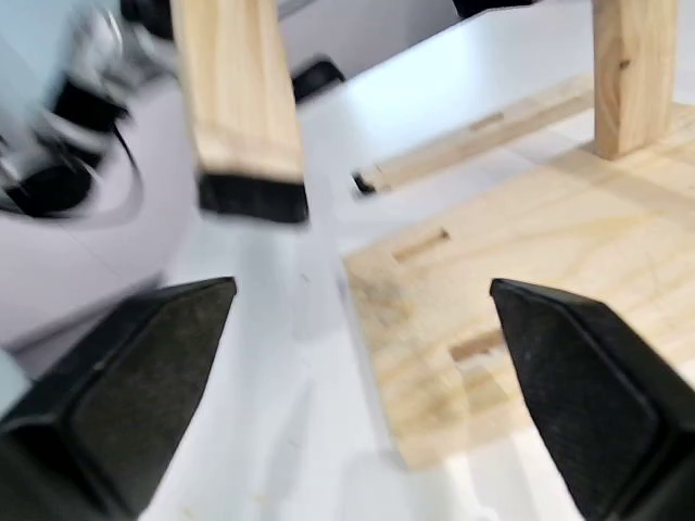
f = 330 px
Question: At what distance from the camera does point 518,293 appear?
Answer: 0.086 m.

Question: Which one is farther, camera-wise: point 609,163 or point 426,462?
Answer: Point 609,163.

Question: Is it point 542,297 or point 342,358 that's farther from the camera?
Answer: Point 342,358.

